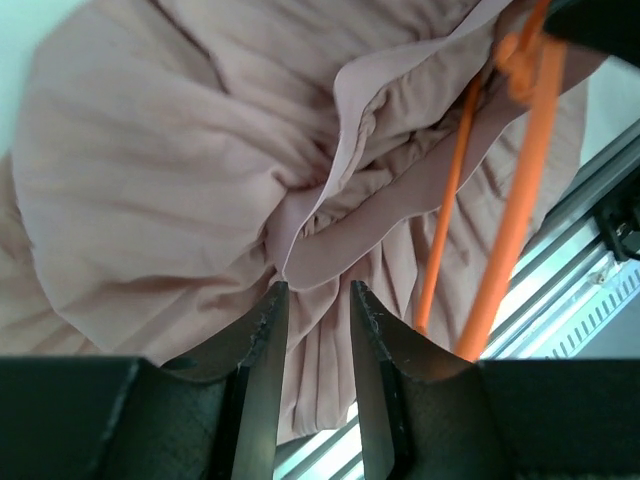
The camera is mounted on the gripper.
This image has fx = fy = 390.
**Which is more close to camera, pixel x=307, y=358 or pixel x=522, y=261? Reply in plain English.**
Between pixel x=307, y=358 and pixel x=522, y=261, the one that comes first in depth is pixel x=307, y=358.

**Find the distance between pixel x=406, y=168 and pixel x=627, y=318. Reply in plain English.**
The segment joining pixel x=406, y=168 and pixel x=627, y=318 has a length of 14.2 inches.

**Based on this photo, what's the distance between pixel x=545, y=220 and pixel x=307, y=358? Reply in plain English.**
In the real scene, pixel x=545, y=220 and pixel x=307, y=358 are separated by 11.1 inches, point to point.

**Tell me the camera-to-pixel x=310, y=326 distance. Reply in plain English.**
The depth of pixel x=310, y=326 is 9.4 inches.

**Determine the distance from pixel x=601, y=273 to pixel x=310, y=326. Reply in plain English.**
The vector from pixel x=601, y=273 to pixel x=310, y=326 has a length of 13.3 inches.

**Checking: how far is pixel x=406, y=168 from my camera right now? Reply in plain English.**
The distance from the camera to pixel x=406, y=168 is 9.3 inches.

